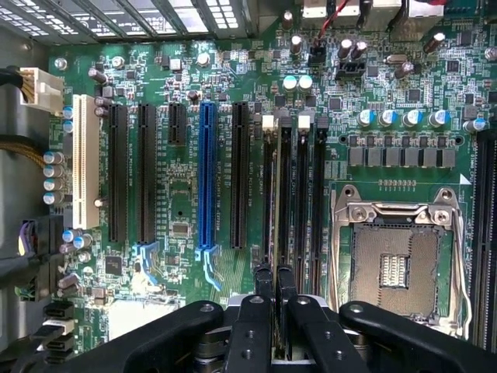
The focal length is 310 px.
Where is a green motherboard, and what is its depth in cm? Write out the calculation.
Location: (178, 224)
Opposite edges: (99, 190), (473, 174)
Apparent size = √((473 − 99)² + (190 − 174)²) = 374 px
Physical size ≈ 23.5 cm
Distance from the camera = focal length × physical size / apparent size = 310 × 23.5 / 374 = 19.5 cm
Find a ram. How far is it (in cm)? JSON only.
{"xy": [272, 224], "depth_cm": 19.2}
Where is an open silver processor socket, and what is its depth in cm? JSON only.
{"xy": [396, 263], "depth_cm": 18.4}
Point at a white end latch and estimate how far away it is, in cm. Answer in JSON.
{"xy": [270, 121], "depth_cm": 17.4}
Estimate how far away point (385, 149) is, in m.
0.179
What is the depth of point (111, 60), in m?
0.203
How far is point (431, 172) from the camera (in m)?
0.181
